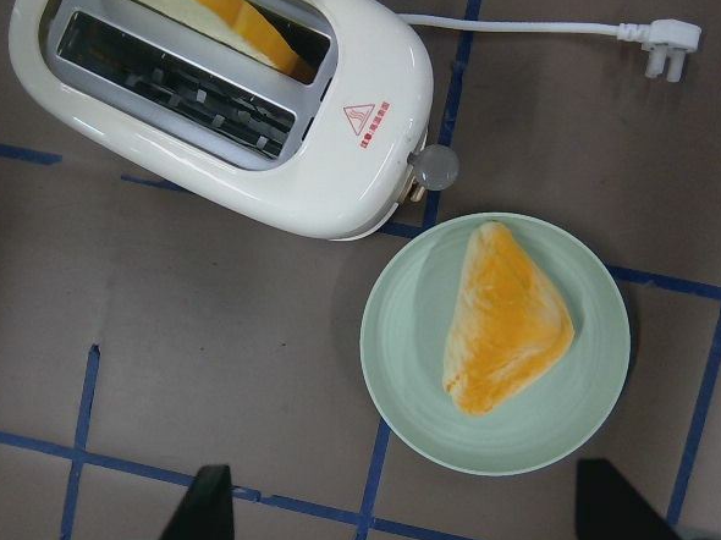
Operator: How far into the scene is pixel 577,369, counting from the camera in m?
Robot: 0.438
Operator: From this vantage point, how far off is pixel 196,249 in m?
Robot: 0.457
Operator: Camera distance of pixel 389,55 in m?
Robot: 0.282
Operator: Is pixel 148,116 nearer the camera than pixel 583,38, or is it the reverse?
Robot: pixel 148,116
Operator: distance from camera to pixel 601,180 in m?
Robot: 0.431
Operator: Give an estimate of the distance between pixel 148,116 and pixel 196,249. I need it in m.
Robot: 0.178
